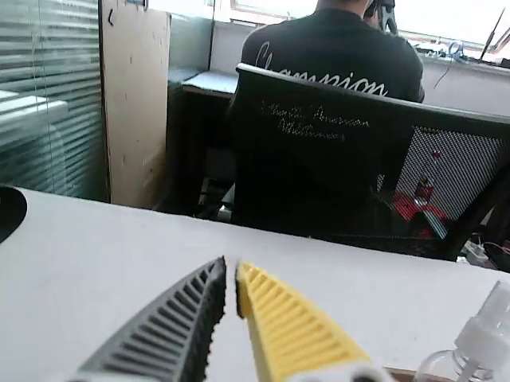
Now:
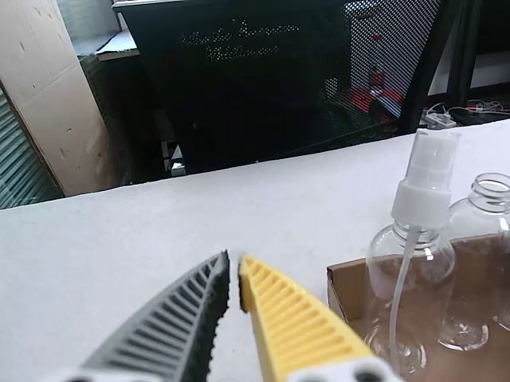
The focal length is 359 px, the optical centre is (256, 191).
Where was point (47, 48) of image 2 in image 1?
[147, 67]
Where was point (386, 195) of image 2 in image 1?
[424, 313]
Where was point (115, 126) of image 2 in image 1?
[172, 150]
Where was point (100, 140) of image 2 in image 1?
[156, 157]
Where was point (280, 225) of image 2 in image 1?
[320, 305]
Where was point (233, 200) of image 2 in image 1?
[280, 264]
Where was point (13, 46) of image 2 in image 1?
[123, 57]
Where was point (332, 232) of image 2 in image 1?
[368, 331]
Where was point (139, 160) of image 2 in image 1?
[180, 185]
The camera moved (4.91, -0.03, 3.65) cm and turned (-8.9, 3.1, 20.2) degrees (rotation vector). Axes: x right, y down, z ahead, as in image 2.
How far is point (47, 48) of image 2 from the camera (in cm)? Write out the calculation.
Match in image 1: (147, 67)
Lens distortion: small
Corrected for the turn = (147, 67) rotated by (8.9, -3.1, -20.2) degrees = (69, 52)
Parallax in x = 69 - 47 = 22 px
Pixels from centre = 69 - 256 = -187 px
Depth = (focal length * move right - pixels from centre * move ahead) / parallax = (359 * 4.91 - (-187) * 3.65) / 22 = (1762.69 - (-682.55)) / 22 = 2445.24 / 22 = 111.1 cm
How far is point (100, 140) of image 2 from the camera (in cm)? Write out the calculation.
Match in image 1: (156, 157)
Lens distortion: small
Corrected for the turn = (156, 157) rotated by (8.9, -3.1, -20.2) degrees = (117, 142)
Parallax in x = 117 - 100 = 17 px
Pixels from centre = 117 - 256 = -139 px
Depth = (focal length * move right - pixels from centre * move ahead) / parallax = (359 * 4.91 - (-139) * 3.65) / 17 = (1762.69 - (-507.35)) / 17 = 2270.04 / 17 = 133.5 cm
